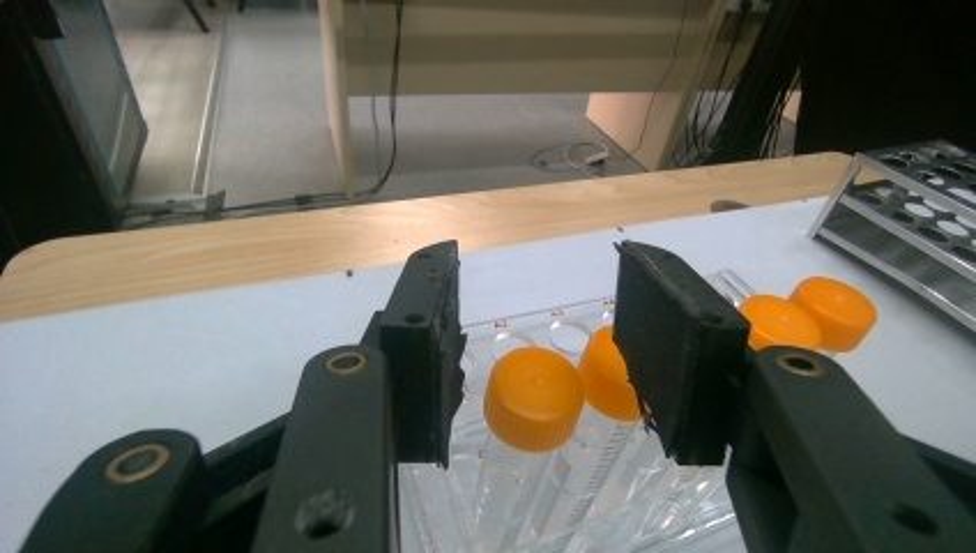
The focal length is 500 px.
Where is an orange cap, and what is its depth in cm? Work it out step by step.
Location: (532, 395)
Edge pixels: (517, 448), (549, 352)
Apparent size = √((549 − 517)² + (448 − 352)²) = 101 px
True size ≈ 2.2 cm
Distance from the camera = focal length × true size / apparent size = 500 × 2.2 / 101 = 10.9 cm
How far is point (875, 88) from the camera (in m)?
1.11
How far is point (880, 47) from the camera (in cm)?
108.4
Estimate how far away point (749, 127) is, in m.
1.40
